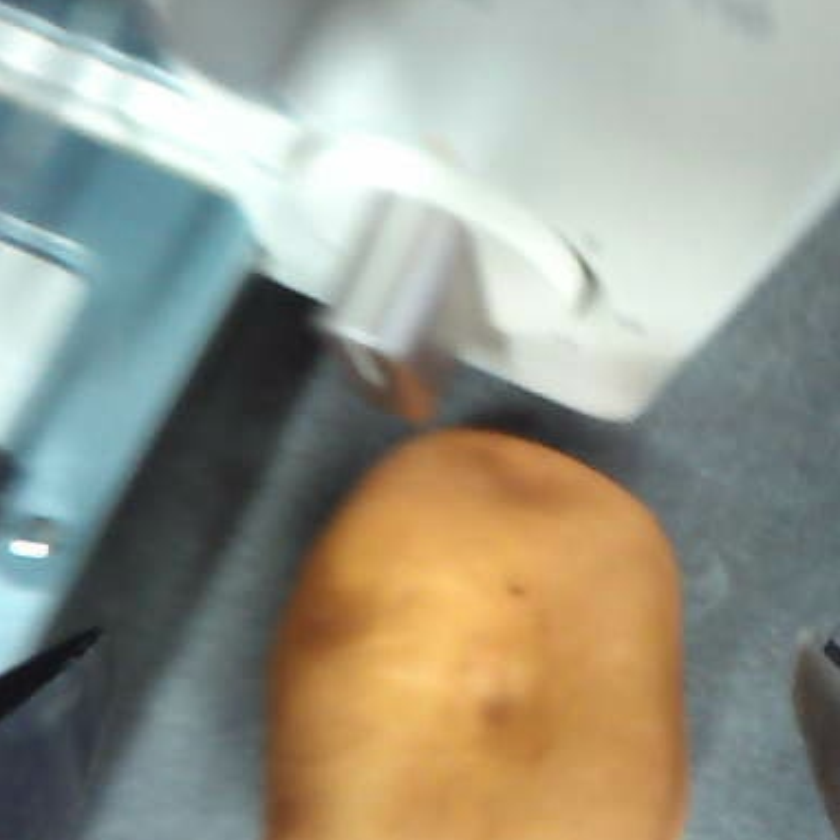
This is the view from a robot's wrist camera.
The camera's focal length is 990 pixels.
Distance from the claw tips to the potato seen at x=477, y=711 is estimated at 0.9 cm.
